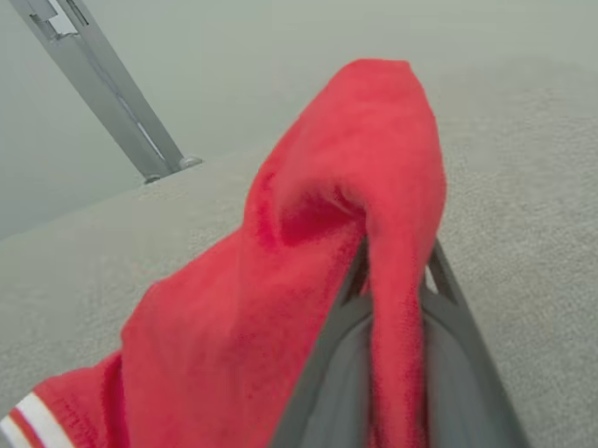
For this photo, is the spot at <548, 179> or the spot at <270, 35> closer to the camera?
The spot at <548, 179>
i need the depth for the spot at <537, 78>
Around 316 millimeters
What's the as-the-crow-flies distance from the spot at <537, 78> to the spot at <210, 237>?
Around 279 millimeters
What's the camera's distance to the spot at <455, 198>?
Around 247 millimeters
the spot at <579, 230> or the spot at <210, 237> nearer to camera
The spot at <579, 230>
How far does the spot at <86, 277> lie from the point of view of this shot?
Around 319 millimeters
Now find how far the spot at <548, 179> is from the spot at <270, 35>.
Around 538 millimeters
